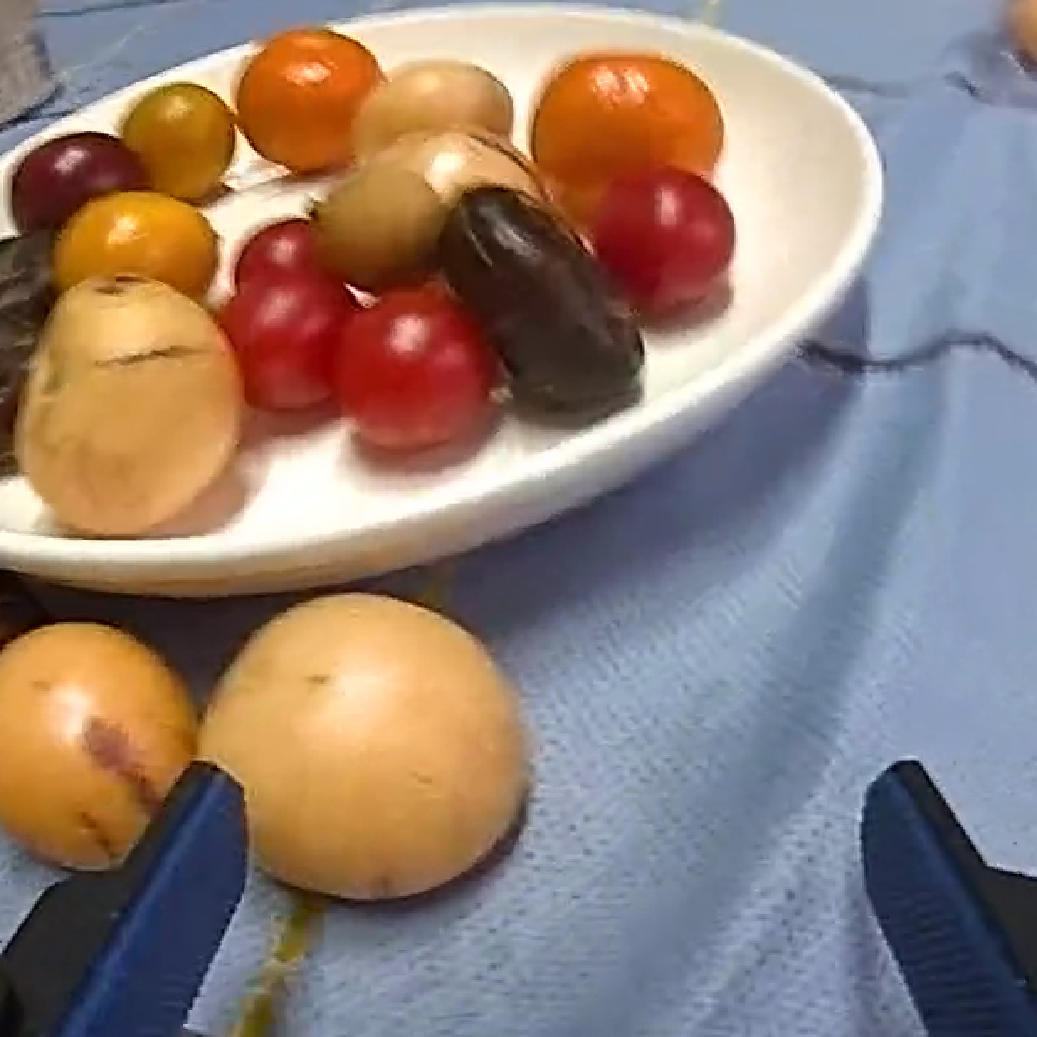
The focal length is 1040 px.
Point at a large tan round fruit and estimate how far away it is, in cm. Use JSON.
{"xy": [365, 726], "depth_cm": 12.9}
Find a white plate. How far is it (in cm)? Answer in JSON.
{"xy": [402, 521], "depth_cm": 14.3}
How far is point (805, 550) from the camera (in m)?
0.181
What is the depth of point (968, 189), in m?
0.270
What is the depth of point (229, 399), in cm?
17.7
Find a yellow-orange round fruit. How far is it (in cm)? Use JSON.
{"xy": [310, 81], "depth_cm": 27.5}
